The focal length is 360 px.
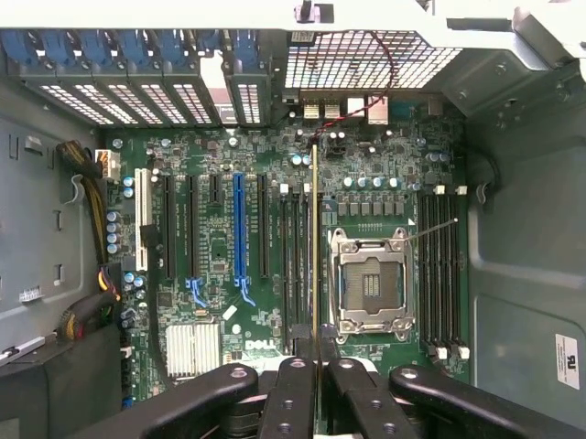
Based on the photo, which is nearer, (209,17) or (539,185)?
(209,17)

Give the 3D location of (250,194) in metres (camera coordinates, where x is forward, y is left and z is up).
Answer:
(0.320, 0.037, 0.026)

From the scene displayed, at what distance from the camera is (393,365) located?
0.325 meters

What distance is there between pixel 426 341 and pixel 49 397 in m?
0.283

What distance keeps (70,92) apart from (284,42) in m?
0.141

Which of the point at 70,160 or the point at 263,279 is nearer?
the point at 70,160

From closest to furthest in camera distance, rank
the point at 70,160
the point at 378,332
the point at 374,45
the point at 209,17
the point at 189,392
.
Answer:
the point at 189,392 < the point at 209,17 < the point at 374,45 < the point at 70,160 < the point at 378,332

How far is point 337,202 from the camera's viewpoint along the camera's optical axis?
1.061 ft

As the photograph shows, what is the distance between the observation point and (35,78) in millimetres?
207

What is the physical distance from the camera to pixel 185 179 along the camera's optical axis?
0.314m

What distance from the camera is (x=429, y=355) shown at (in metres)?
0.310

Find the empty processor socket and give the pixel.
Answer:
(367, 279)

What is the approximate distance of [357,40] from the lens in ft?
0.706

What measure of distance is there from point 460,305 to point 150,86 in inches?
12.12

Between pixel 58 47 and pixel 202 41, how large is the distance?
0.253 feet

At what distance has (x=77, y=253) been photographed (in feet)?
0.911

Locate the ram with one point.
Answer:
(315, 238)

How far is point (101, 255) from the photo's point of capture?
30.6 centimetres

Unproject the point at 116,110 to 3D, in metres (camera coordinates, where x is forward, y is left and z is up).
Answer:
(0.267, 0.131, 0.085)
